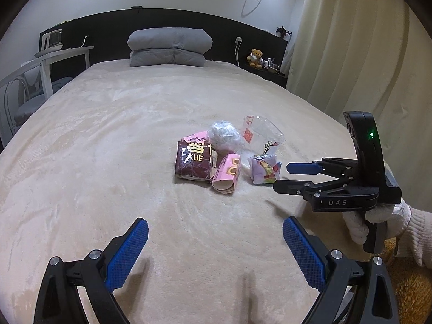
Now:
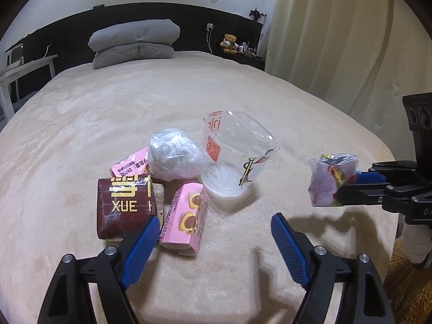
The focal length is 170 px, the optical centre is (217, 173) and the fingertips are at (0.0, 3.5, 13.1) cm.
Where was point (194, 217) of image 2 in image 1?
[235, 169]
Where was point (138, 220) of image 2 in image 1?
[202, 167]
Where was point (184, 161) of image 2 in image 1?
[231, 139]
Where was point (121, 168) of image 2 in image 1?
[189, 139]
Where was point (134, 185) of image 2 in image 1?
[202, 147]
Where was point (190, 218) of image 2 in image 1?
[233, 169]
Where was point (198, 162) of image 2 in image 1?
[239, 141]
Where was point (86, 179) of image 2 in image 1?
[156, 146]
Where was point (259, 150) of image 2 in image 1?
[273, 138]
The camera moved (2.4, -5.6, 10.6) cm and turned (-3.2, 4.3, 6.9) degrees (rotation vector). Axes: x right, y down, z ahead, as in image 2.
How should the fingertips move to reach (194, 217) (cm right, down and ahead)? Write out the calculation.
Same point in image 1: (235, 169)
Lens distortion: small
Corrected for the turn = (235, 169) rotated by (3.2, -4.3, -6.9) degrees = (221, 158)
Shift in y = 158 - 217 = -59 px
Pixels from centre = 158 - 173 = -15 px
Depth = (focal length * move down - pixels from centre * move ahead) / shift = (170 * (-5.6) - (-15) * 10.6) / (-59) = (-952 - (-159)) / (-59) = -793 / (-59) = 13.4 cm
Right of the camera = (x - centre x) * depth / focal length = (194 - 217) * 13.4 / 170 = -1.8 cm
Down from the camera = (y - centre y) * depth / focal length = (217 - 173) * 13.4 / 170 = 3.5 cm
Offset = (right, down, depth) - fingertips = (-1.8, 3.5, 13.4) - (0.0, 3.5, 13.1) = (-1.8, 0.0, 0.3) cm
Between the fingers? yes
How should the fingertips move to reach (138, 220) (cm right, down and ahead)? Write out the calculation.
Same point in image 1: (202, 167)
Lens distortion: too large to triangulate
Depth ≈ 12.0 cm
Right of the camera ≈ -6.3 cm
Down from the camera ≈ 3.8 cm
Offset = (right, down, depth) - fingertips = (-6.3, 3.8, 12.0) - (0.0, 3.5, 13.1) = (-6.3, 0.3, -1.1) cm
Between the fingers? no
